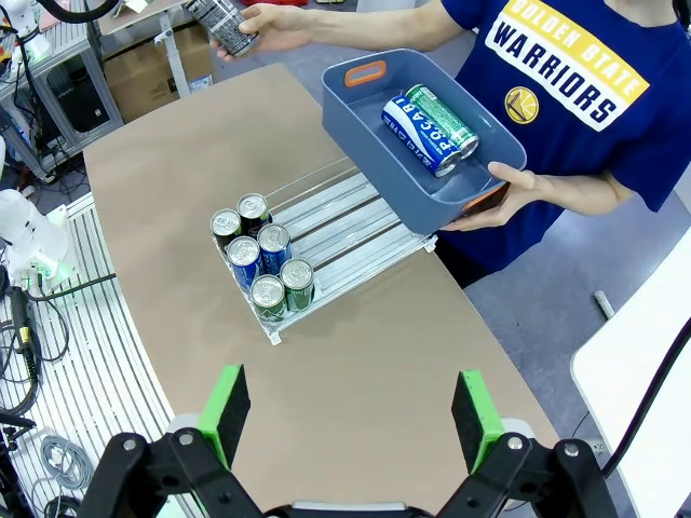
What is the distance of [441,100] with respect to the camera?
22.35 inches

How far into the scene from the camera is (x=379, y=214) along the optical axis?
0.804 metres

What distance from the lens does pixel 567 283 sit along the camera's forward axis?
183.5 cm

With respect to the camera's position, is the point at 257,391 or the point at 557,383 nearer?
the point at 257,391

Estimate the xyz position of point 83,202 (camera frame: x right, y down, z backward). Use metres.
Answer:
(-0.727, -0.182, -0.902)

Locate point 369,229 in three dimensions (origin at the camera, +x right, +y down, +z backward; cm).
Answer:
(5.1, -7.8, -78.8)

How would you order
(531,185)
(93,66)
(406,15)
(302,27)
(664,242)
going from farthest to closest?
(664,242) > (93,66) > (406,15) > (302,27) > (531,185)

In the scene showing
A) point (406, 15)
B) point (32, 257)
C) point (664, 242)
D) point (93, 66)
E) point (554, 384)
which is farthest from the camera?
point (664, 242)

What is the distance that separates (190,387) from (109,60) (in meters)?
1.920

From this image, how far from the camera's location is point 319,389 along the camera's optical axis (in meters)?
0.661

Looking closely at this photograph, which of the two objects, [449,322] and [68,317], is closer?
[449,322]

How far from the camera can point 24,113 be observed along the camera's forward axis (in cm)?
158.3

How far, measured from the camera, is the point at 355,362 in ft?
2.244

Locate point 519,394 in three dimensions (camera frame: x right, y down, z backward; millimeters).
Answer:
(343, 248, -682)

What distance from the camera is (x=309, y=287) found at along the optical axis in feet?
1.957

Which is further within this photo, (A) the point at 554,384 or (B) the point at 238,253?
(A) the point at 554,384

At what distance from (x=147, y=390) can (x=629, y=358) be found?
1122 millimetres

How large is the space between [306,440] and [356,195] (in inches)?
19.69

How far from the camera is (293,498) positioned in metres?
0.581

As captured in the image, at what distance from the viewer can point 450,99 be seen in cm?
55.4

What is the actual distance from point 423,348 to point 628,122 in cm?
52.7

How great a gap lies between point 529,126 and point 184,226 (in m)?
0.681

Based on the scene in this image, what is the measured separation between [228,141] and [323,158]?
229 millimetres
